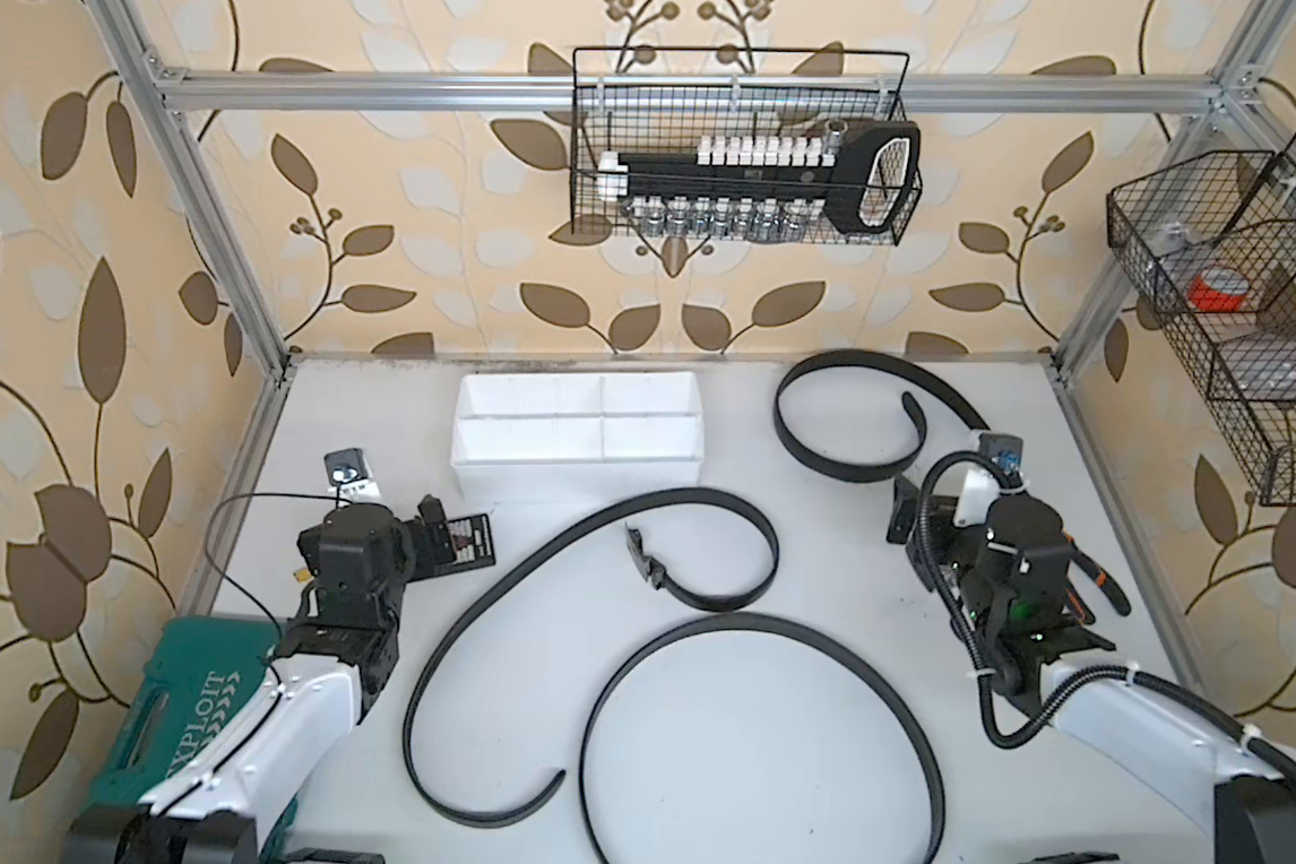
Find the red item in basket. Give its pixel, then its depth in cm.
(1226, 302), 83.3 cm
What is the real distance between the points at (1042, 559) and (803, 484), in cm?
45.0
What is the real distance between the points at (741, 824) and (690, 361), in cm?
65.2
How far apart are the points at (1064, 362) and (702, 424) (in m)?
0.593
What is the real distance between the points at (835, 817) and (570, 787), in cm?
26.5
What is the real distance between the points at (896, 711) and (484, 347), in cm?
75.4
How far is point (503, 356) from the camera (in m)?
1.249
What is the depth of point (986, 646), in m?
0.676
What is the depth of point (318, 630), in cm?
66.4
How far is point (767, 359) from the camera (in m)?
1.233
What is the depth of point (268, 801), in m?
0.493
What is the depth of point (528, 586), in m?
0.997
